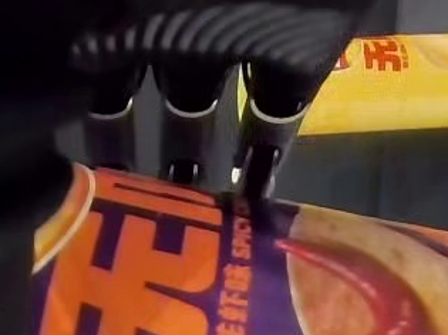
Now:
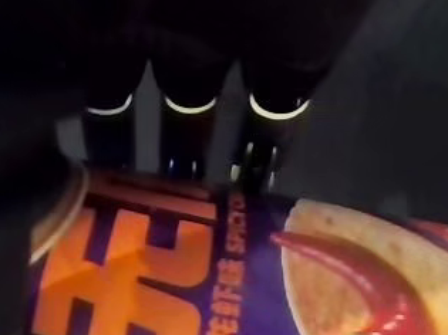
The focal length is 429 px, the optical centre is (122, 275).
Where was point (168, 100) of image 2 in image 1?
on the gripper
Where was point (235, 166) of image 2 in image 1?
on the gripper
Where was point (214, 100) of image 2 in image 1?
on the gripper
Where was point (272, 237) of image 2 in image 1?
moved
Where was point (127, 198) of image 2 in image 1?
on the gripper
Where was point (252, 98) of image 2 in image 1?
on the gripper
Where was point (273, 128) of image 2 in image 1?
on the gripper
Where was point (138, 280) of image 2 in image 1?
moved
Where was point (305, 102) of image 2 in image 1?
on the gripper
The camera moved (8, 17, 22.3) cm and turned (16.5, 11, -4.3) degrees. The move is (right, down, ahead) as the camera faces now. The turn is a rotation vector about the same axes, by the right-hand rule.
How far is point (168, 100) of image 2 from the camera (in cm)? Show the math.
In image 1: it moves with the camera, so can't triangulate
Depth ~ 11.5 cm
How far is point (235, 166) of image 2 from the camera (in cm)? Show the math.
In image 1: it moves with the camera, so can't triangulate
Depth ~ 13.1 cm
